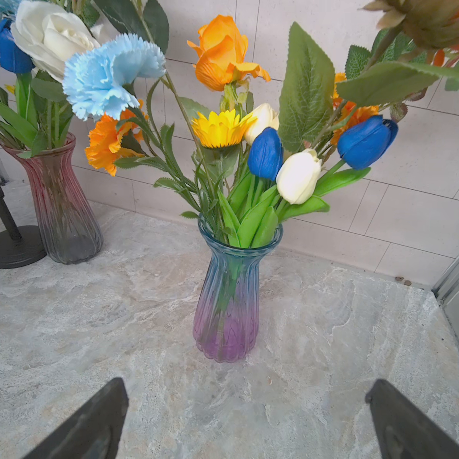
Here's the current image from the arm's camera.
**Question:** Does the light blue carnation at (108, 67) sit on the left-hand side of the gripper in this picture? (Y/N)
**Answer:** Y

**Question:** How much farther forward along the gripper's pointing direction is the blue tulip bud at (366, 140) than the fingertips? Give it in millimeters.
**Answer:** 148 mm forward.

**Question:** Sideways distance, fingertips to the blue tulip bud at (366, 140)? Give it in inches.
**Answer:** 3.5 in right, roughly.

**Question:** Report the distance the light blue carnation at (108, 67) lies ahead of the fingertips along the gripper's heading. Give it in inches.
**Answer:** Around 5.3 in forward.

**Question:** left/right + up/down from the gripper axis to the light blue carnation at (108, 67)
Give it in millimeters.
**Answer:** Go 93 mm left and 107 mm up.

